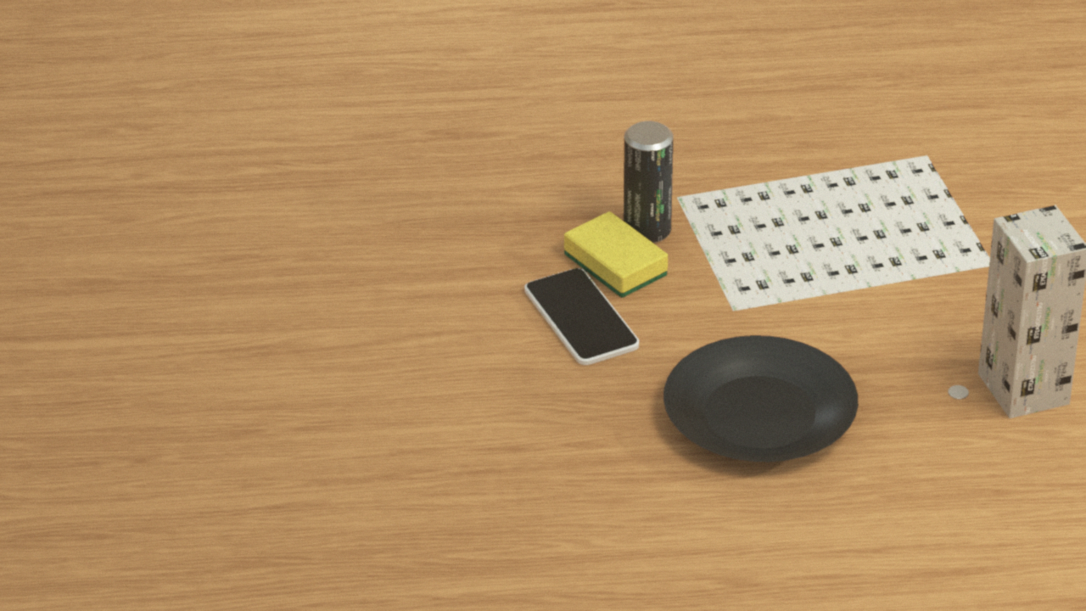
Based on this photo, what's the distance between the spot at pixel (759, 55) and the coin near (958, 392)? Measure in feet. Reply in plain English. Roughly 2.1 ft.
please estimate depth for the plate near (760, 398)
Measure in feet. Reply in plain English. It's 10.5 ft away.
Need depth of the spot at pixel (514, 465) from the camera. Measure in feet. Reply in plain English. Approximately 10.3 ft.
